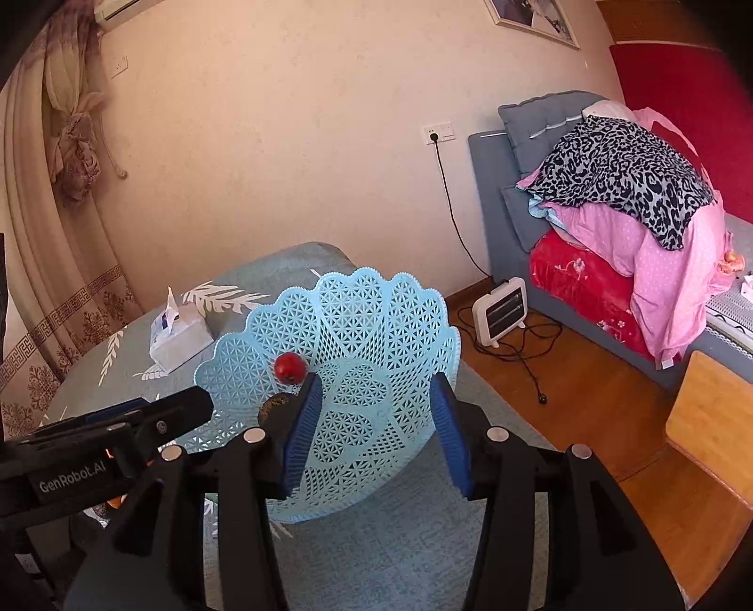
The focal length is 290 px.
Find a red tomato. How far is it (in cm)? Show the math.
Location: (291, 368)
Opposite edges: (273, 368), (307, 368)
Span in the image = 307 − 273 = 34 px
Real span ≈ 2.9 cm
Distance from the camera = focal length × real span / span in the image = 290 × 2.9 / 34 = 24.7 cm
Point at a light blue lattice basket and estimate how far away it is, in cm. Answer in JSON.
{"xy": [375, 338], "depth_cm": 24.6}
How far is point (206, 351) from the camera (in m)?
0.34
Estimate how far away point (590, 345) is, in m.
1.01
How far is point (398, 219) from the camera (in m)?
1.26
